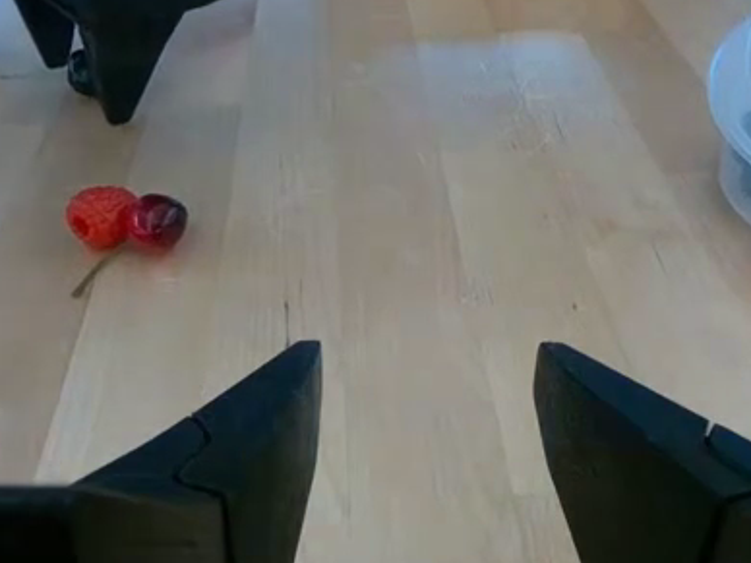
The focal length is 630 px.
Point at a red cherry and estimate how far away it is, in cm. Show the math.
Location: (157, 215)
Opposite edges: (130, 211), (185, 230)
Apparent size = √((185 − 130)² + (230 − 211)²) = 58 px
True size ≈ 2.1 cm
Distance = focal length × true size / apparent size = 630 × 2.1 / 58 = 22.8 cm
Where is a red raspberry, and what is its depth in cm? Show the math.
Location: (95, 213)
Opposite edges: (101, 186), (101, 248)
Apparent size = 248 − 186 = 62 px
True size ≈ 2.4 cm
Distance = focal length × true size / apparent size = 630 × 2.4 / 62 = 24.4 cm
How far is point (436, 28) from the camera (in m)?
0.359
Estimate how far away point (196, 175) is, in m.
0.276
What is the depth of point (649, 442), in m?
0.069
